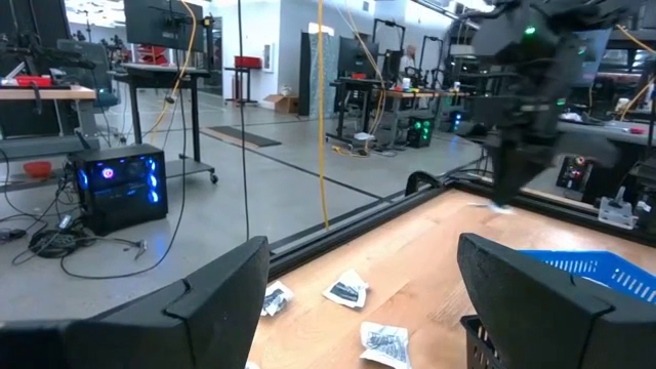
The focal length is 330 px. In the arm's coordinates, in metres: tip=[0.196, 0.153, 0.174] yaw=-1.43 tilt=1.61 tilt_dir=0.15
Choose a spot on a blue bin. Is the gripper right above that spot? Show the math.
Blue bin: pixel (598, 265)
Going straight down, the gripper lands: below the image
Offset right in the image ≈ 0.330 m
Offset up in the image ≈ 0.260 m
Image right, in the arm's axes = (cos(yaw), sin(yaw)) = (cos(-1.43), sin(-1.43)) = (0.140, -0.990)
Image up, in the arm's axes = (-sin(yaw), cos(yaw)) = (0.990, 0.140)
Move = offset right × image right + offset up × image up = 0.330 × (0.140, -0.990) + 0.260 × (0.990, 0.140) = (0.304, -0.290) m
Goal = tip + move = (0.196, 0.153) + (0.304, -0.290) = (0.500, -0.137) m
Length of the move = √(0.304² + (-0.290)²) = 0.420 m
Lined up (within 0.02 m)? 0.420 ≥ 0.02, so no
